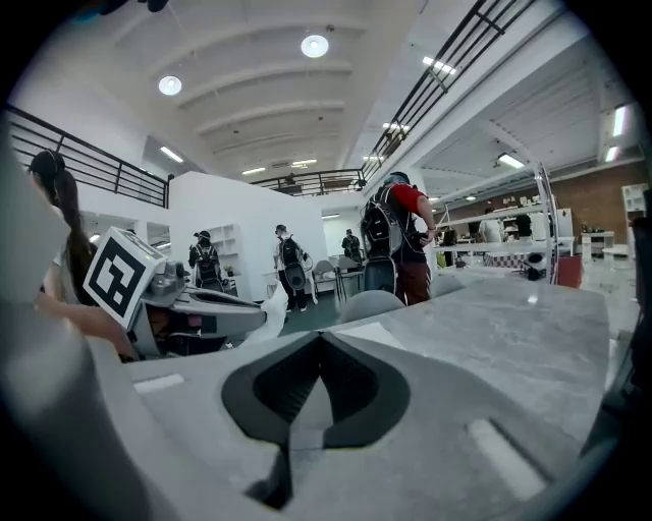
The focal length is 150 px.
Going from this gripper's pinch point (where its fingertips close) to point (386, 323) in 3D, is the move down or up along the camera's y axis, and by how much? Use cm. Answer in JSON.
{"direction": "down", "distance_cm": 18.7}

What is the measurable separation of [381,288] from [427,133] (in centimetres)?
255.7

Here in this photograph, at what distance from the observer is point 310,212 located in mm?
3298

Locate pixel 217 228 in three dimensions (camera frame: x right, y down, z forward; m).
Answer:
(-2.326, -0.655, 2.951)

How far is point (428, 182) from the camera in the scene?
139.45 inches

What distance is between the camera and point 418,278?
3.413 feet

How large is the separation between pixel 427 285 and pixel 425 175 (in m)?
3.337

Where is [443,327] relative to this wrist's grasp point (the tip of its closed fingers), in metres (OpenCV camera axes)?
(0.391, 0.168, 0.291)

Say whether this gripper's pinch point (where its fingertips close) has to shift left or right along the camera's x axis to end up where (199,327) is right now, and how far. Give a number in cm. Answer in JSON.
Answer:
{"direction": "left", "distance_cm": 11.3}

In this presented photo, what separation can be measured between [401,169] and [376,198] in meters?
2.332

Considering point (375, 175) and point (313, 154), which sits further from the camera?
point (313, 154)

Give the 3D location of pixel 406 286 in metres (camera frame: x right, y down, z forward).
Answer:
(0.623, 0.211, 1.064)

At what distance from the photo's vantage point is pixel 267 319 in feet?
0.556

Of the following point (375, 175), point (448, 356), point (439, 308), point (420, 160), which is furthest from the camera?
point (375, 175)

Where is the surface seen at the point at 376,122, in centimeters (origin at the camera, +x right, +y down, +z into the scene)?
(188.3, -488.0, 430.5)

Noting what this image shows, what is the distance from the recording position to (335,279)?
120.98 inches

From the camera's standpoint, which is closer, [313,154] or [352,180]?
[352,180]

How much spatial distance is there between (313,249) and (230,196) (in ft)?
7.363

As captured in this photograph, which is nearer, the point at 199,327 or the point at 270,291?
the point at 199,327

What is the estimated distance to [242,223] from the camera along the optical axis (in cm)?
309.6

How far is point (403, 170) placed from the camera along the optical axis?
2.659 m

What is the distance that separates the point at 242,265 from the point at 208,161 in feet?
17.916

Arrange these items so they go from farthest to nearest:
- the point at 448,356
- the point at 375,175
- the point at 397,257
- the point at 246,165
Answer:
the point at 246,165
the point at 375,175
the point at 397,257
the point at 448,356

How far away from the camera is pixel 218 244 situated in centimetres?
299.5

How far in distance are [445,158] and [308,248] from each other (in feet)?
11.882

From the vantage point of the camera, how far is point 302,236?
327.6 cm

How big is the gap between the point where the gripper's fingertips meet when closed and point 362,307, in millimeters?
601
